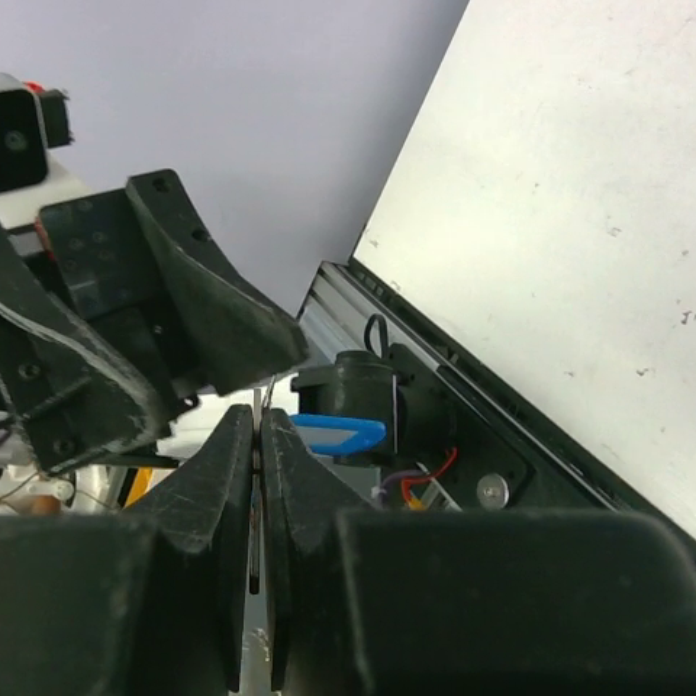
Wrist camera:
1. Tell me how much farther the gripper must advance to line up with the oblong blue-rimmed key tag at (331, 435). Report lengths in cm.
approximately 13.4 cm
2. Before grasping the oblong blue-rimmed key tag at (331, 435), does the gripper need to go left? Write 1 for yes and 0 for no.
0
